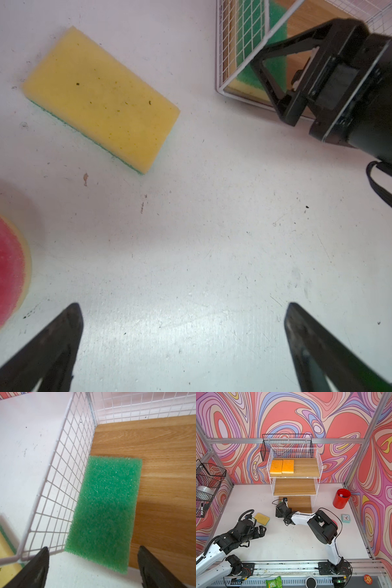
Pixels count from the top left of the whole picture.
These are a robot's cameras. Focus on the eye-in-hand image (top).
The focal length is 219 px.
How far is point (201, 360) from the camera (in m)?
0.211
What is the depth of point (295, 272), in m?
0.268
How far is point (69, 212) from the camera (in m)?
0.187
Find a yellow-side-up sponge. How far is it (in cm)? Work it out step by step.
Pixel: (102, 98)
Edges: (81, 133), (127, 68)
Apparent size = √((127 - 81)² + (133 - 68)²) = 80 px
True size ≈ 7.0 cm
Depth = focal length · true size / apparent size = 219 · 7.0 / 80 = 19.2 cm
